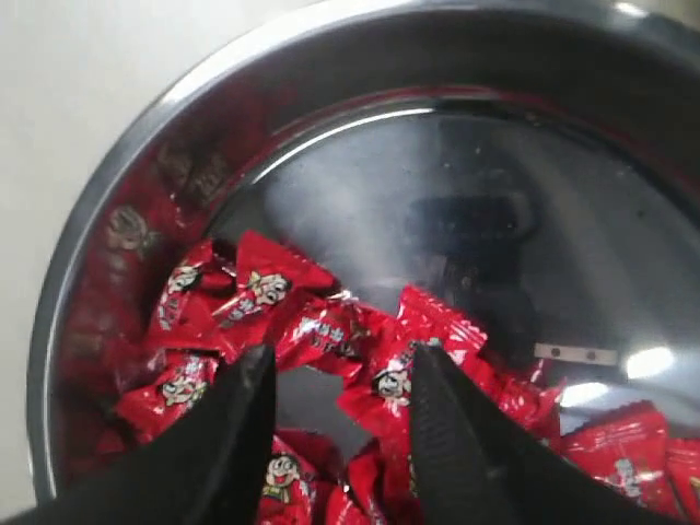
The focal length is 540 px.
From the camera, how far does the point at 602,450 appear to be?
14.6 cm

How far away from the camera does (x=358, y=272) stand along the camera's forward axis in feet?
0.573

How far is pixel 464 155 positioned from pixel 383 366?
0.068 meters

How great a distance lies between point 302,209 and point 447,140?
51 mm

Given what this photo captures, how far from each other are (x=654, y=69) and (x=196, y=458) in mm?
125

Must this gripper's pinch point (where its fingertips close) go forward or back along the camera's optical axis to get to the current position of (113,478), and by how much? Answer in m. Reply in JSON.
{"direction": "back", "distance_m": 0.053}

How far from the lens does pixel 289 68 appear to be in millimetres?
146

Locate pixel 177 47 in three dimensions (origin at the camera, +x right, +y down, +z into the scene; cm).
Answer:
(-5.9, -6.7, 18.7)

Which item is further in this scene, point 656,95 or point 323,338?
point 323,338

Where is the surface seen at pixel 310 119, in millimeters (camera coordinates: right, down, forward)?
(-12, -38, 167)

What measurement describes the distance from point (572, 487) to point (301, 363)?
0.104m

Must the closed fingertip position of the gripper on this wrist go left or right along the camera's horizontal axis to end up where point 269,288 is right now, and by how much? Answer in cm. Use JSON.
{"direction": "left", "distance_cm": 2.3}

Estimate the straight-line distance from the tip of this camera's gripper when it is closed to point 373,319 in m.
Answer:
0.050

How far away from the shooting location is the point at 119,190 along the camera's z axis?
0.152 metres

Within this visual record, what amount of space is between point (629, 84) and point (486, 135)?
0.133 feet

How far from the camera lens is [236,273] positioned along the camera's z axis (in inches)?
6.54

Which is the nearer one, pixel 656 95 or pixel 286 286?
pixel 656 95

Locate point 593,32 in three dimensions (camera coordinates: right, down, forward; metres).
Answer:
(0.056, -0.048, 0.125)

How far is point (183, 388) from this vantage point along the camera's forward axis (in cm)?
16.7

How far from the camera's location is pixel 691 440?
0.500 feet

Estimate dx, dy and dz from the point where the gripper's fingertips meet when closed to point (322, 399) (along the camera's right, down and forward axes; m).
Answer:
(-0.008, 0.021, 0.060)

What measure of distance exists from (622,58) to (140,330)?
0.519 feet

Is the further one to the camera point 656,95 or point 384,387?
point 384,387

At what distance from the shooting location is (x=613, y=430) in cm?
14.6

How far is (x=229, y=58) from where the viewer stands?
14.1 centimetres
